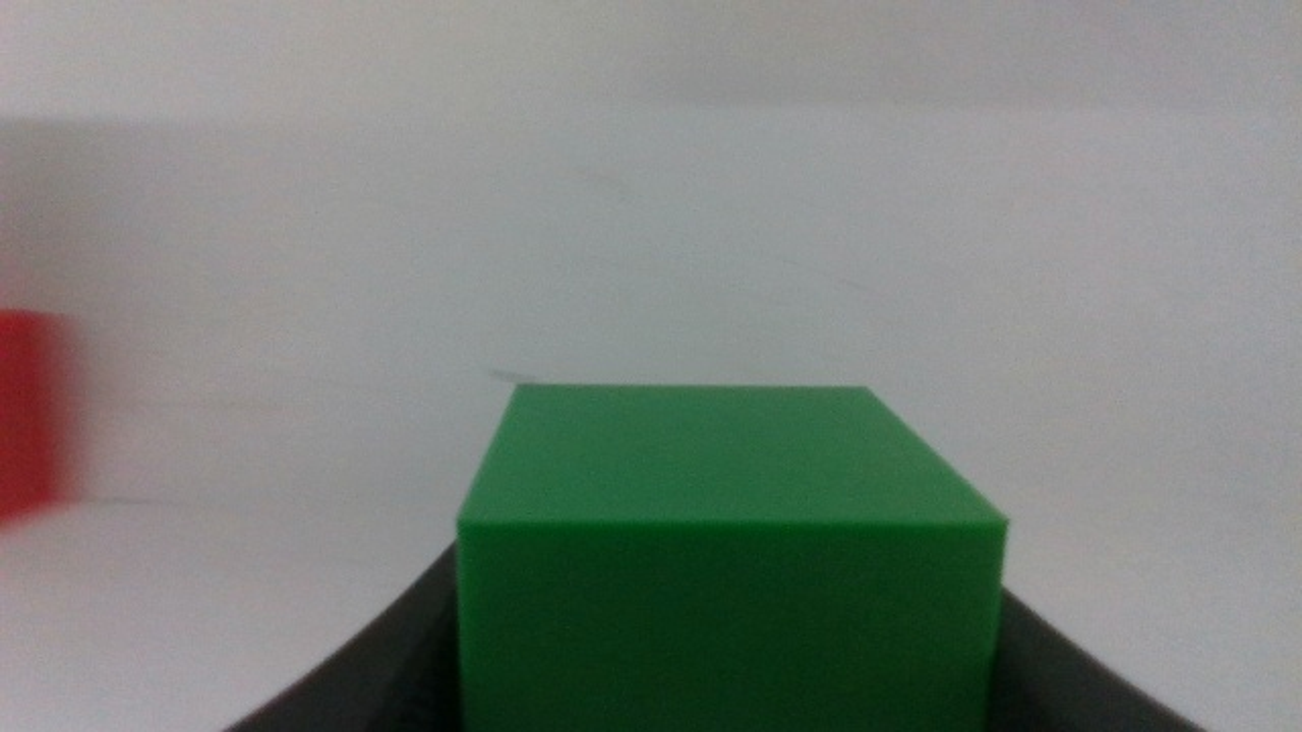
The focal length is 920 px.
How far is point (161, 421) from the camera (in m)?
0.256
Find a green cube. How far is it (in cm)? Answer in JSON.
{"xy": [735, 539], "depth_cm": 10.1}
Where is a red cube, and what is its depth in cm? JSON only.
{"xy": [31, 415], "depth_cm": 24.8}
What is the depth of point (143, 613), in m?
0.263
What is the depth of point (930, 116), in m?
0.261
